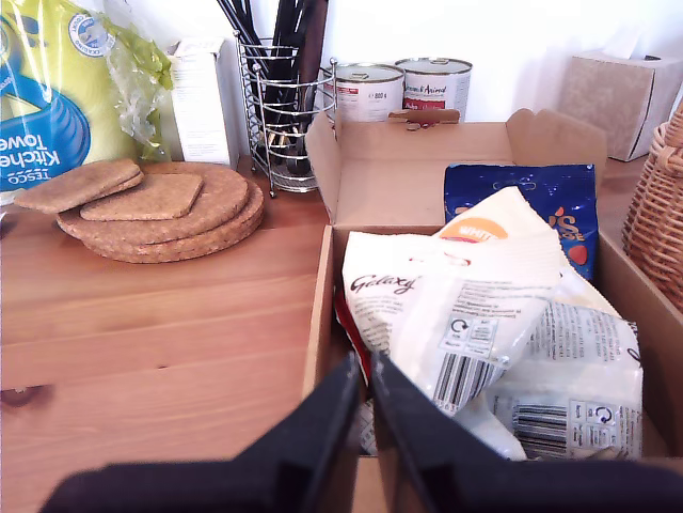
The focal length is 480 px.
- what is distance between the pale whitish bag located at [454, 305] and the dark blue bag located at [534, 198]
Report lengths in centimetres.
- 16.6 centimetres
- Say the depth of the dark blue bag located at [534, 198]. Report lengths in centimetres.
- 35.5 centimetres
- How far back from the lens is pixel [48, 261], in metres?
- 0.447 metres
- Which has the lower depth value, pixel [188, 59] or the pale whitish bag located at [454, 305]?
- the pale whitish bag located at [454, 305]
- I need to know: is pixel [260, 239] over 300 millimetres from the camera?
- yes
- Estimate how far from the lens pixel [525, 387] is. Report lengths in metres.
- 0.241 metres
